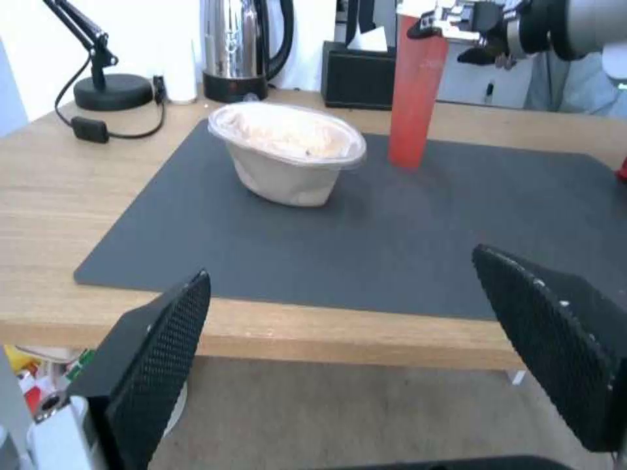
Tell me the distance from the viewpoint to the point at (612,371). A rough figure will do.
Answer:
7 cm from the camera.
Give me the direct distance from the point at (460,320) to the point at (254,231). A rough figure will do.
Answer:
I'd say 22 cm.
distance from camera to the point at (162,122)? A rough figure will do.
Answer:
The depth is 59 cm.
Out of the point at (460,320) and the point at (211,207), which is closer in?
Answer:
Looks like the point at (460,320).
depth of the point at (254,231)
A rough figure will do.
Answer:
The camera is 36 cm from the point at (254,231).
Depth comparison between the point at (69,125) and the point at (131,350): which is farther?
Answer:
The point at (69,125) is deeper.
Between the point at (162,122) and the point at (612,371), how far is it? A rough figure will do.
Answer:
That's roughly 66 cm.
Measure the straight-line distance from the point at (131,350) to the point at (69,125). A rough figure will do.
Answer:
~61 cm
